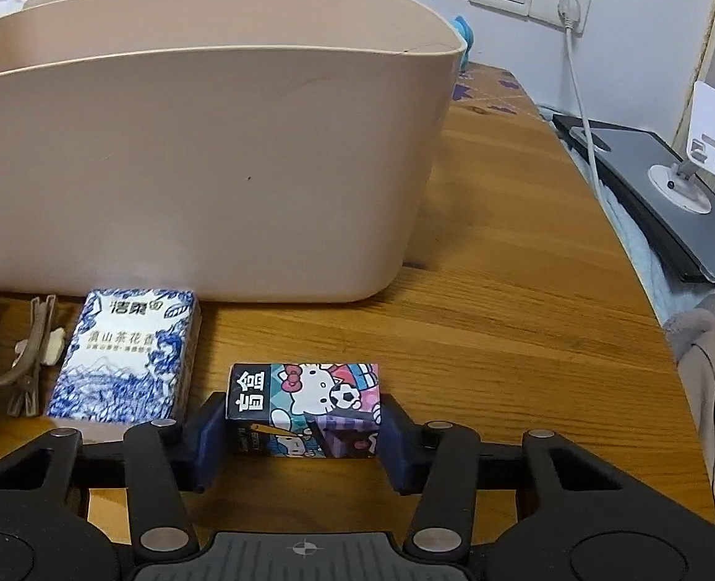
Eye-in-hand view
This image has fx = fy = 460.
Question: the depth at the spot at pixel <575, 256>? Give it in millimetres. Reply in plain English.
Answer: Close to 270 mm.

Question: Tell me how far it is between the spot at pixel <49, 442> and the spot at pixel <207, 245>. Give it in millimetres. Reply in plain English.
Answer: ~102 mm

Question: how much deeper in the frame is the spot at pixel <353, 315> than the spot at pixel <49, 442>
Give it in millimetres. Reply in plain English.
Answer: About 135 mm further away.

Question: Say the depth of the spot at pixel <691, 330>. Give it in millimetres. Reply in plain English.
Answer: 346 mm or so.

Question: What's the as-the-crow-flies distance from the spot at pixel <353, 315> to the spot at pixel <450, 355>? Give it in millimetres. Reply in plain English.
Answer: Just about 47 mm.

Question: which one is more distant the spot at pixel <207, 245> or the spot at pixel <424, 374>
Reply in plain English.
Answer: I think the spot at pixel <424, 374>.

